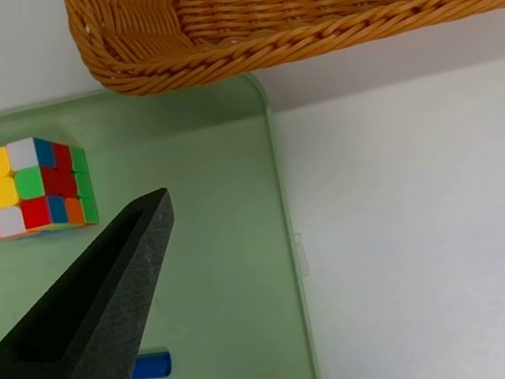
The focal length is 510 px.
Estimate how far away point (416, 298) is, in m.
0.353
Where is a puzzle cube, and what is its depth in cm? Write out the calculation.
Location: (24, 178)
Edges: (16, 141), (34, 234)
Size in pixels = √((34 − 16)² + (234 − 141)²) = 95 px
Real size ≈ 5.8 cm
Distance from the camera = focal length × real size / size in pixels = 510 × 5.8 / 95 = 31.1 cm
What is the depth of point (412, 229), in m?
0.352
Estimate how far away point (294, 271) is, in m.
0.360
